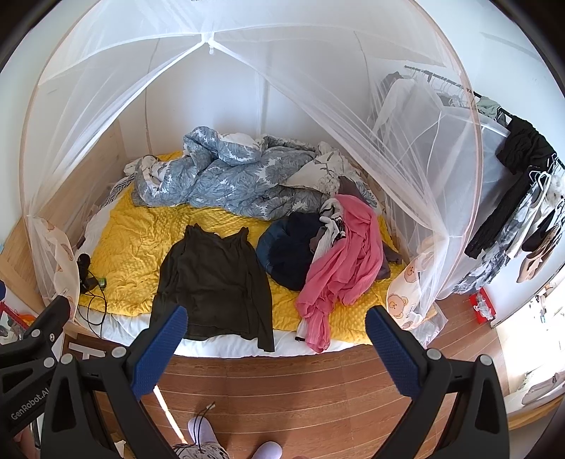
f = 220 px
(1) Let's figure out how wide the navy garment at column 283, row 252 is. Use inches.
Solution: Approx. 9.7 inches.
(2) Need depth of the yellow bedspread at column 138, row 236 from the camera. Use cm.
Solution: Approx. 92.3 centimetres.
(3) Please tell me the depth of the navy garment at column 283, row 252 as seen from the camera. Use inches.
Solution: Approx. 33.9 inches.
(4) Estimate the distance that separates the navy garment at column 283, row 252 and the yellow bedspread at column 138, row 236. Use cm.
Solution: Approx. 72.0 centimetres.
